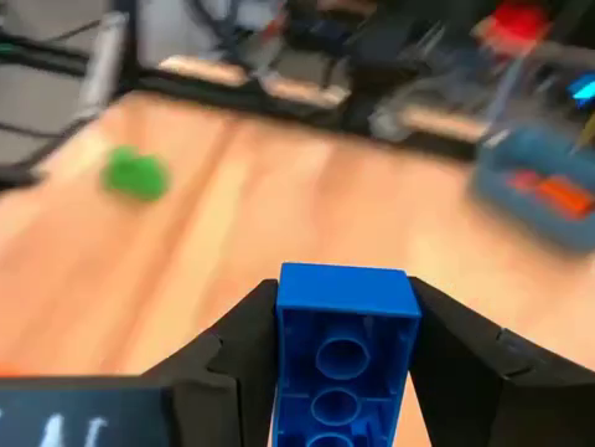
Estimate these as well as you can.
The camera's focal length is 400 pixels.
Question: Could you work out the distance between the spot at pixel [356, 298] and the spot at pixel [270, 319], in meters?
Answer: 0.020 metres

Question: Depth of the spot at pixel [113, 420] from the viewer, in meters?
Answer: 0.035 metres

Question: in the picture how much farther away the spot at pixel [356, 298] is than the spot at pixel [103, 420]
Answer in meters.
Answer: 0.052 metres

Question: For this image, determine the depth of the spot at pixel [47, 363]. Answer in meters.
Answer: 0.272 metres

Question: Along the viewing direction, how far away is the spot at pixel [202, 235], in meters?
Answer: 0.400 metres

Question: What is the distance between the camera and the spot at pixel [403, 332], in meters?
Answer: 0.088 metres

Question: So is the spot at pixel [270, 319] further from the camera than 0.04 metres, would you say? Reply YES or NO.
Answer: YES

